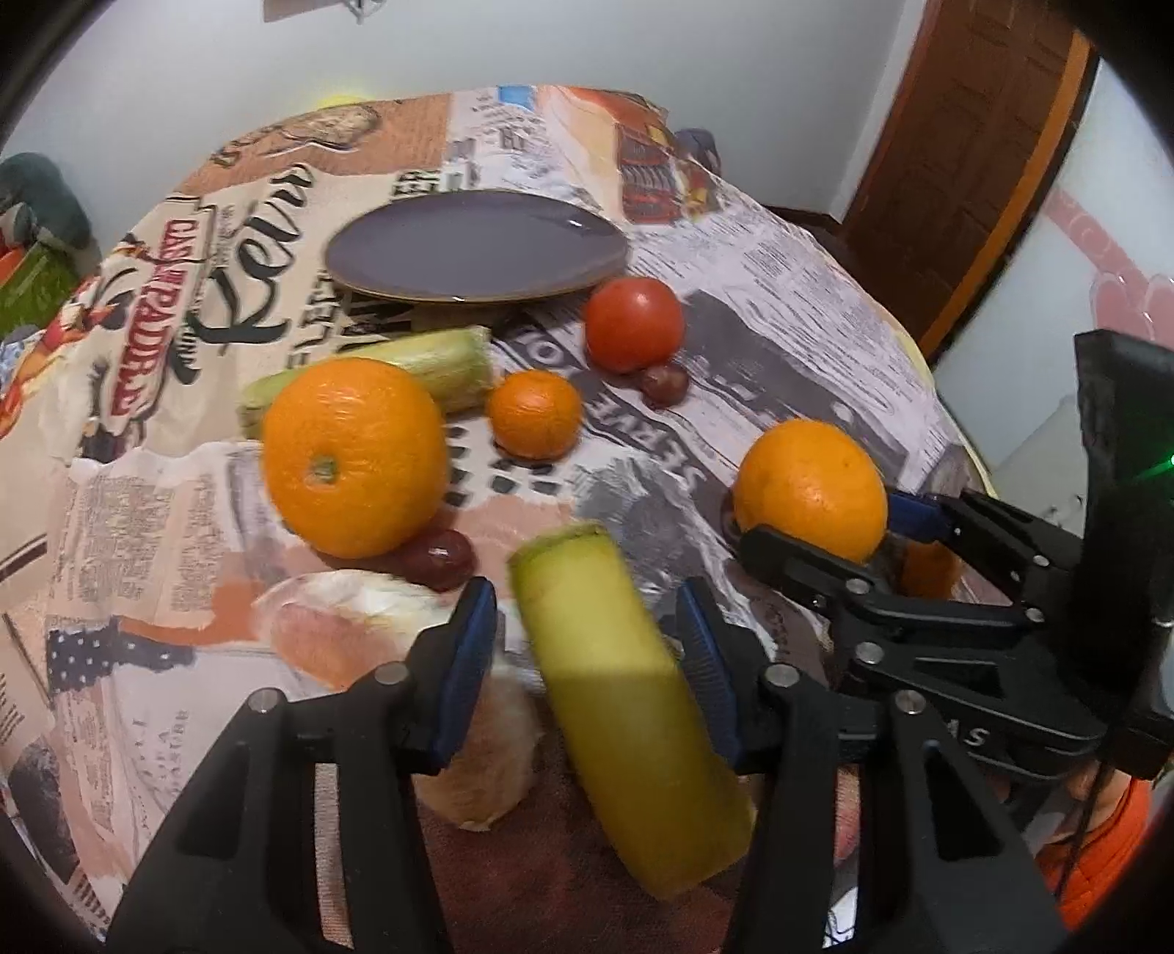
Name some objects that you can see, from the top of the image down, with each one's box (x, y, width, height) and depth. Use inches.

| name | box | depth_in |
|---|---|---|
| gray plate | [325, 189, 302, 115] | 10.5 |
| orange fruit | [583, 277, 102, 97] | 7.7 |
| orange fruit | [262, 358, 187, 201] | 4.6 |
| orange fruit | [486, 370, 96, 90] | 6.5 |
| peeled pomelo segment | [510, 524, 244, 376] | 3.8 |
| peeled pomelo segment | [253, 569, 287, 262] | 4.6 |

